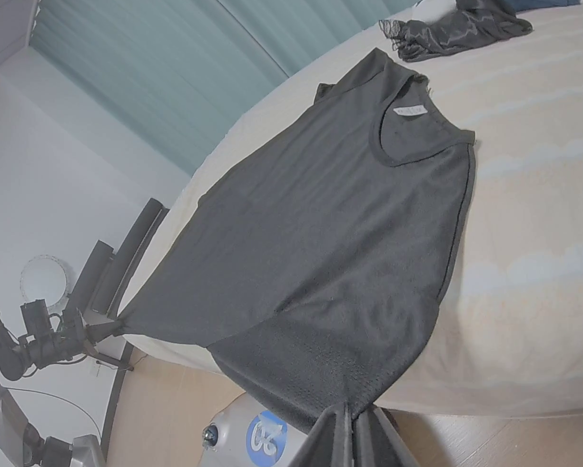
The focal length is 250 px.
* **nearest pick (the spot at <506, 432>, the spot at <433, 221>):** the spot at <433, 221>
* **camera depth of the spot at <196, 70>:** 178 centimetres
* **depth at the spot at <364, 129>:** 27 centimetres
